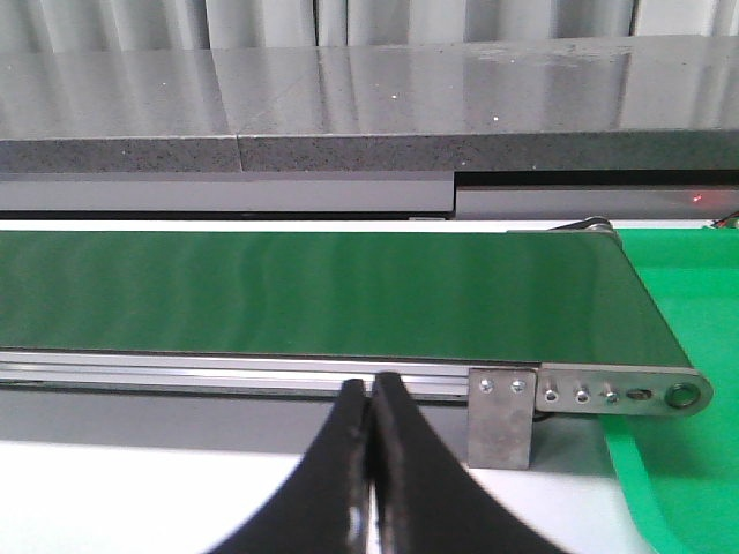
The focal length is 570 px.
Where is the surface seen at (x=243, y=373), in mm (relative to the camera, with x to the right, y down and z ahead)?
(-67, 60, 309)

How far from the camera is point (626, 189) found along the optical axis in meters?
0.580

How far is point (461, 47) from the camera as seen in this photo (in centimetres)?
102.6

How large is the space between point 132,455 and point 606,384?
0.268 m

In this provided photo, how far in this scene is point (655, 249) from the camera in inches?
19.22

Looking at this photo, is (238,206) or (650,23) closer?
(238,206)

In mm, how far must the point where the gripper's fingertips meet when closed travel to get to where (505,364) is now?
187

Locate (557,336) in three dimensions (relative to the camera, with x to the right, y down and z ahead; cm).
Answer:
(10.2, 3.9, 30.5)

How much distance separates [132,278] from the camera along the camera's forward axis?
0.382 meters

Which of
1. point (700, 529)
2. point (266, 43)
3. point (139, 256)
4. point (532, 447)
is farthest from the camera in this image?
point (266, 43)

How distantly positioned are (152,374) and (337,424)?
252 millimetres

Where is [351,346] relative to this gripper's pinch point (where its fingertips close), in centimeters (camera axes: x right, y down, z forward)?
(-1.1, 1.3, 18.9)

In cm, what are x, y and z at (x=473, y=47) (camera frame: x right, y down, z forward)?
(19.3, -38.5, 102.0)

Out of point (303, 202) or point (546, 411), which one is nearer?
point (546, 411)

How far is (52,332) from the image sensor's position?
0.329 m

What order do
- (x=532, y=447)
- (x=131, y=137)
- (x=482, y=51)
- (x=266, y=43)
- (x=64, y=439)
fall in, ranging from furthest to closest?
1. (x=266, y=43)
2. (x=482, y=51)
3. (x=131, y=137)
4. (x=64, y=439)
5. (x=532, y=447)

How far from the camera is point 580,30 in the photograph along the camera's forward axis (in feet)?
3.617

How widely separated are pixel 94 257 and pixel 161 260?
0.051m

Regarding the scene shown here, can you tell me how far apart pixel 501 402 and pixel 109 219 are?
52.3cm

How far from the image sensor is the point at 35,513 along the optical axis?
1.005ft

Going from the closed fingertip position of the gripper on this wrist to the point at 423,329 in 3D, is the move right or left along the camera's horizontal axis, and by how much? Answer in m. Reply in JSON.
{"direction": "right", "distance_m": 0.029}

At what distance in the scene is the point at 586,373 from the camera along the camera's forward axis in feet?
0.917

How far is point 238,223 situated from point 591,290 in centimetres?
40.2

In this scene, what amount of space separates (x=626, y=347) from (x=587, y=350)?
0.066ft

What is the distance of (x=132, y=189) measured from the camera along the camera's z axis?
0.631m

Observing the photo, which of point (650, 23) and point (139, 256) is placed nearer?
point (139, 256)

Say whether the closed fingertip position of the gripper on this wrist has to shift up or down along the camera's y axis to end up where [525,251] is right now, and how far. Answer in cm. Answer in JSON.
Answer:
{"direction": "up", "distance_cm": 4.1}
